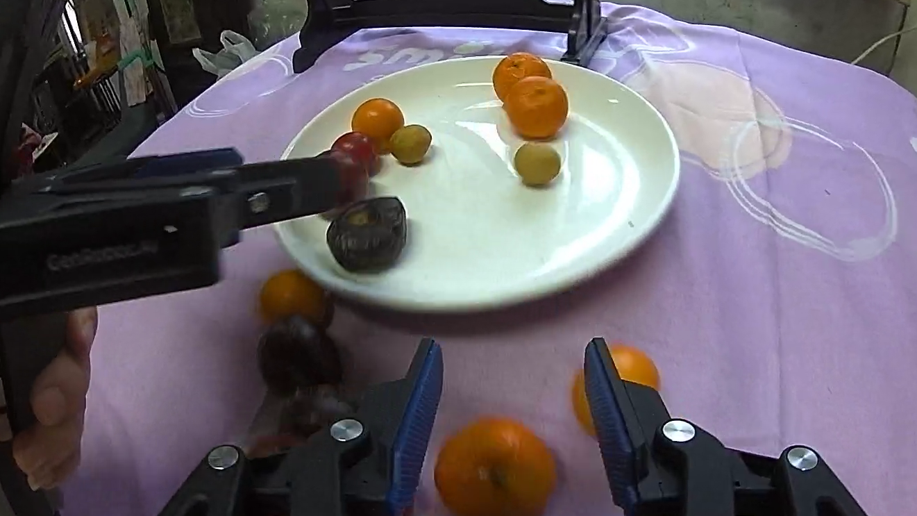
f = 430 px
- Cropping away the lower part of the picture bit by bit, which of the small yellow-green fruit located at (537, 163) or the loose orange located at (495, 471) is the last to remain?
= the small yellow-green fruit
- Rotating the picture 90 degrees counterclockwise, which would sit farther right, the loose orange located at (495, 471) or the small yellow-green fruit located at (537, 163)?
= the loose orange
